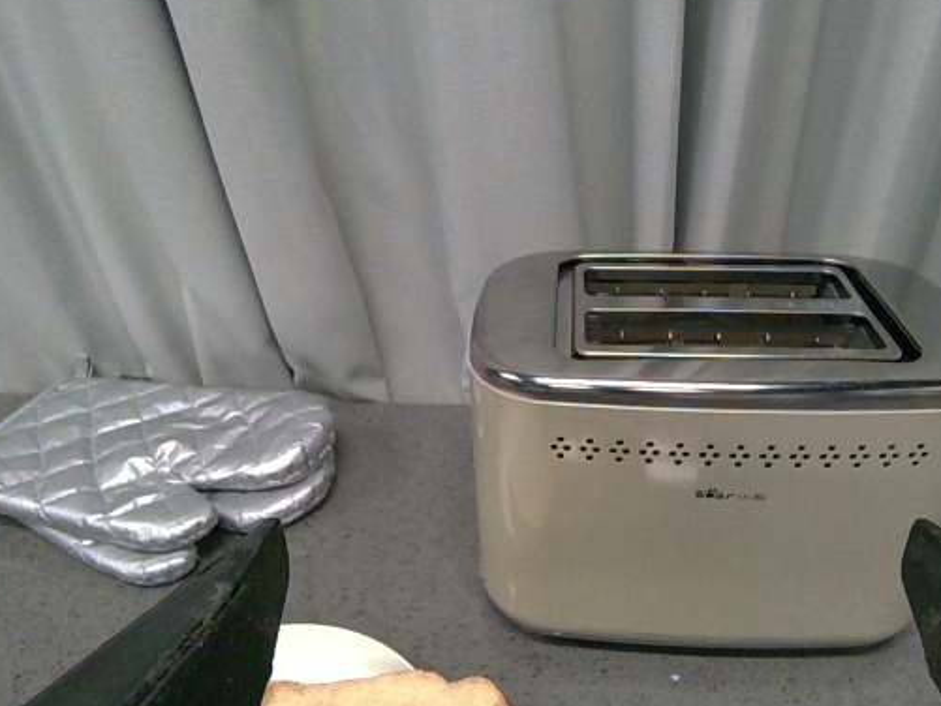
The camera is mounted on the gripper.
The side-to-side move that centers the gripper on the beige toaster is 7.8 cm right.
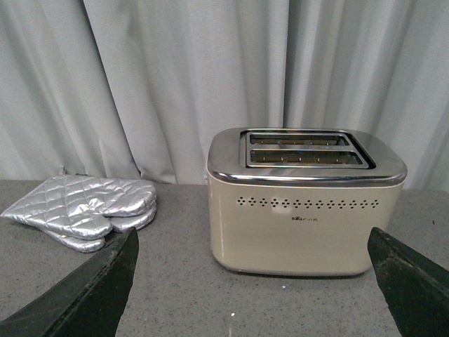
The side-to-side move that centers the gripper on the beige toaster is 7.8 cm right.
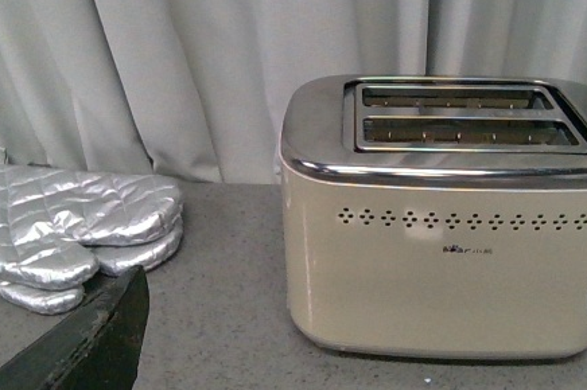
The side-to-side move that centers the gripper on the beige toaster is 7.8 cm right.
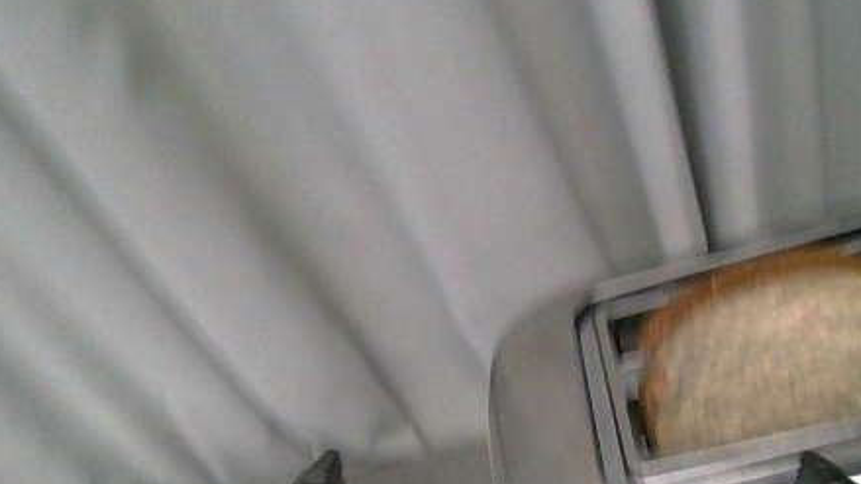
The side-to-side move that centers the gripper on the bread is 9.2 cm right.
